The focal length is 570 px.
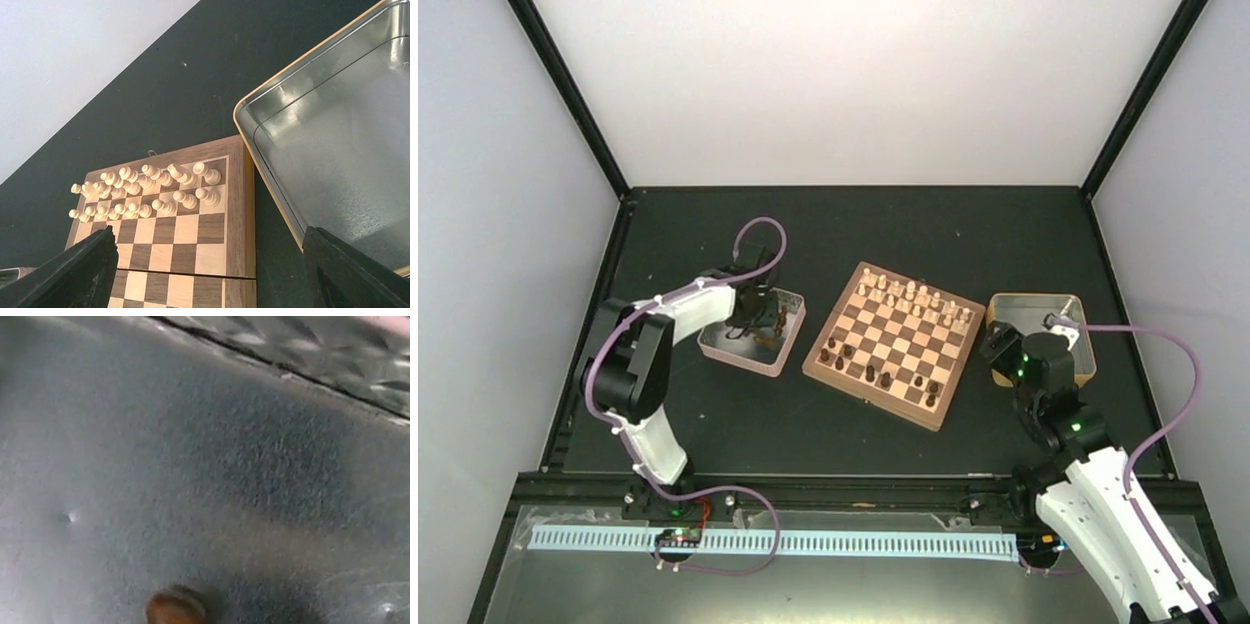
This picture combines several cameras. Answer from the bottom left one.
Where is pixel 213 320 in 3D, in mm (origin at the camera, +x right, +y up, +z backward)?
(2, 24, -97)

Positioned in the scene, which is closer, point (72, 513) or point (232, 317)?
point (232, 317)

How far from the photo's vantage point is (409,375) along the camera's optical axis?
0.263 ft

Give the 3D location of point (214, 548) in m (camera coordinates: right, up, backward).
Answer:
(0.002, -0.015, -0.110)

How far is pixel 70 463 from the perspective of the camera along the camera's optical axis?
11.3 centimetres

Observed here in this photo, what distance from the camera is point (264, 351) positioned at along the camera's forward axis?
102 millimetres

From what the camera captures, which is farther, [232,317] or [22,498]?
[22,498]

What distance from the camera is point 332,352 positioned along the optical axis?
86 millimetres

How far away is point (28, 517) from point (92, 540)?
0.51 inches

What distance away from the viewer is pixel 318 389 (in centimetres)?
10.8

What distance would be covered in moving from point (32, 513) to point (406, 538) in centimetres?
7.2

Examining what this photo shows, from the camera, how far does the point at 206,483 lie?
0.110 metres

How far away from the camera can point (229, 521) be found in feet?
0.359

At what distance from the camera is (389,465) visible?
0.107 m

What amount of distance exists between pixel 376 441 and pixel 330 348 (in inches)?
1.16

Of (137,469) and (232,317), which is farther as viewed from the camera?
(137,469)

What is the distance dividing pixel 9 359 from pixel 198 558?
52mm

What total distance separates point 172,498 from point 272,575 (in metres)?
0.024

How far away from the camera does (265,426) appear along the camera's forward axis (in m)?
0.109

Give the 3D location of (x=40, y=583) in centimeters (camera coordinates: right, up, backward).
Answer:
(-3.2, -2.2, -11.3)

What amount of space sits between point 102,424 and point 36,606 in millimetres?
37
